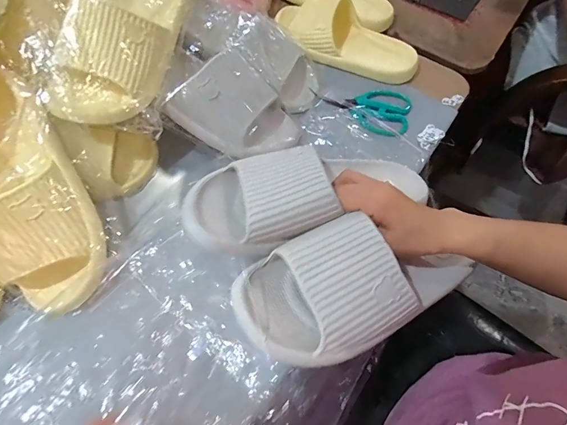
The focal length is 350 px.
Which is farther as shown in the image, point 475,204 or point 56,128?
point 475,204

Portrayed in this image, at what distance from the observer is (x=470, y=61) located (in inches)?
22.89

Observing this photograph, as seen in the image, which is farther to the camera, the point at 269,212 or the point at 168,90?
the point at 168,90

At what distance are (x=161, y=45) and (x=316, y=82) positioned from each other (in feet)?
0.743

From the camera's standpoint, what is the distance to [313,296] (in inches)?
11.34

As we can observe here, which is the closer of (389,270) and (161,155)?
(389,270)

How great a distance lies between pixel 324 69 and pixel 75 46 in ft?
1.100

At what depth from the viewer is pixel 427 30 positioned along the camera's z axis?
0.599 metres

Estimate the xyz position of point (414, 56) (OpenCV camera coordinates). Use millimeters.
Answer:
(216, -255, 554)

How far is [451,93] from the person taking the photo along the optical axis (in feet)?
1.847

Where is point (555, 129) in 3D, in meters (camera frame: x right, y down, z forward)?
(0.674, -0.205, 0.811)

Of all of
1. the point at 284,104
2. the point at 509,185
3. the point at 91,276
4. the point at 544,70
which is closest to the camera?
the point at 91,276

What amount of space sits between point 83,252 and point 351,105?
1.305 feet

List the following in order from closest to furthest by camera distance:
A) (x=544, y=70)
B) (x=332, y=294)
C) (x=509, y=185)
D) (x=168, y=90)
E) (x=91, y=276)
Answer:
(x=332, y=294) → (x=91, y=276) → (x=168, y=90) → (x=544, y=70) → (x=509, y=185)

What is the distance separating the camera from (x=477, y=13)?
63.1cm

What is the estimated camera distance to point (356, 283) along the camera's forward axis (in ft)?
0.950

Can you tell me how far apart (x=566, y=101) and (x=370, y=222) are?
0.729m

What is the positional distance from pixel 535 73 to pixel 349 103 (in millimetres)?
542

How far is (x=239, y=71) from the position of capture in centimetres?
44.8

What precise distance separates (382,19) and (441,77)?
142mm

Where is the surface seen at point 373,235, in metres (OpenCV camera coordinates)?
(0.079, 0.021, 0.298)

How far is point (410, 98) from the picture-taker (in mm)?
528

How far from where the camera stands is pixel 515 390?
0.816ft
